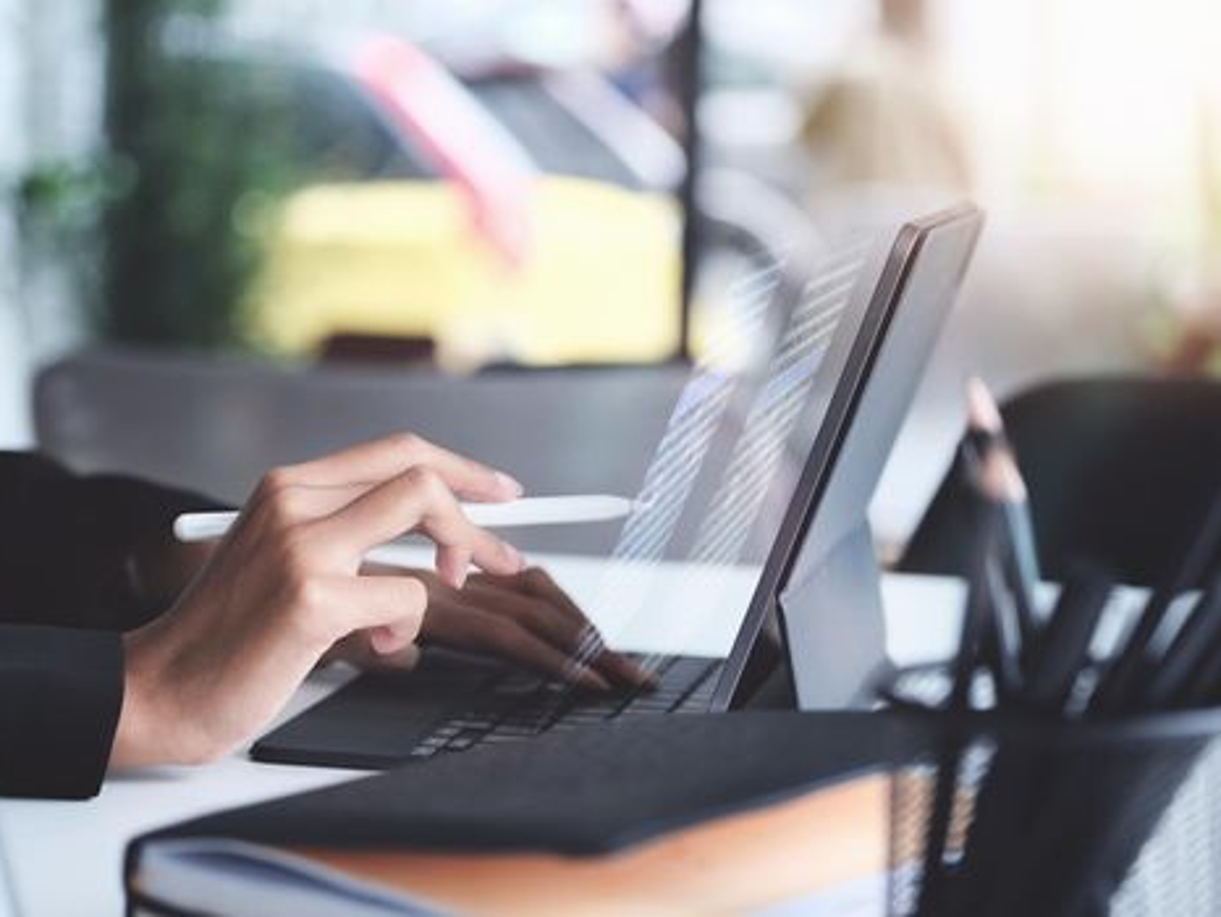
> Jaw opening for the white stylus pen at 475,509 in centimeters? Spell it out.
One centimetre
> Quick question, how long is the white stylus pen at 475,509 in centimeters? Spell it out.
Sixteen centimetres
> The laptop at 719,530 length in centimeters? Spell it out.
Twenty-nine centimetres
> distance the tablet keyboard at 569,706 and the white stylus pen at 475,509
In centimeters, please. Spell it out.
Eight centimetres
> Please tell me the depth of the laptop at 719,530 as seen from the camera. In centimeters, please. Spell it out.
One hundred fifteen centimetres
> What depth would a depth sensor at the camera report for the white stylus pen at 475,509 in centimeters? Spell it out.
One hundred nineteen centimetres
